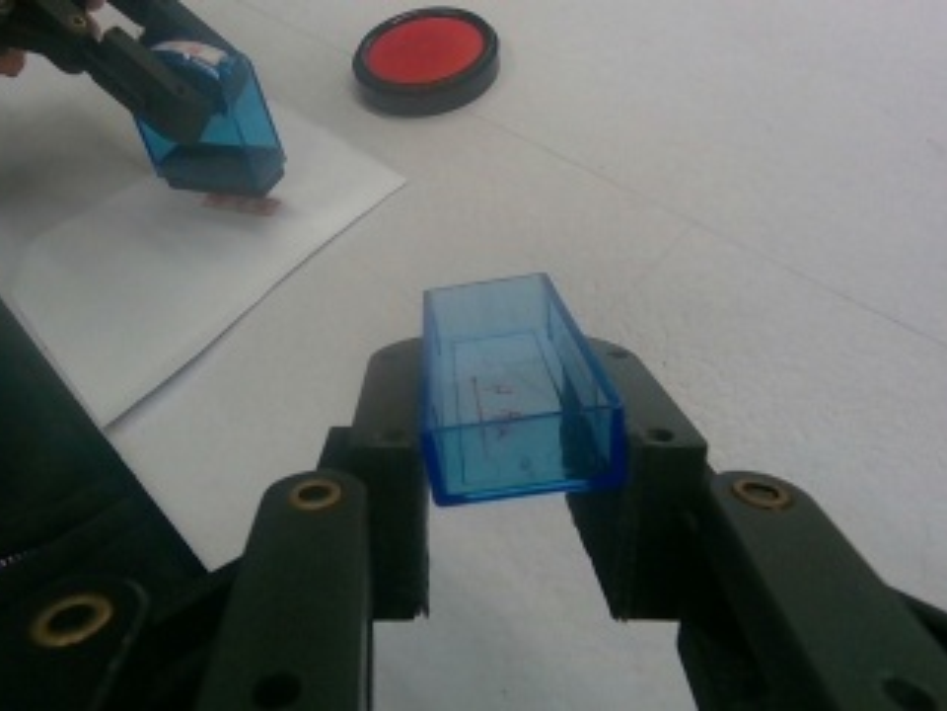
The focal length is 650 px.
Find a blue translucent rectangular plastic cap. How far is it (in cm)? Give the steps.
Location: (522, 413)
Opposite edges: (420, 397), (608, 377)
Span in the image = √((608 − 420)² + (397 − 377)²) = 189 px
True span ≈ 2.5 cm
Depth = focal length × true span / span in the image = 650 × 2.5 / 189 = 8.6 cm
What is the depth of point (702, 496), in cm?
7.2
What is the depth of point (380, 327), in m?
0.229
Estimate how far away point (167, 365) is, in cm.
23.2
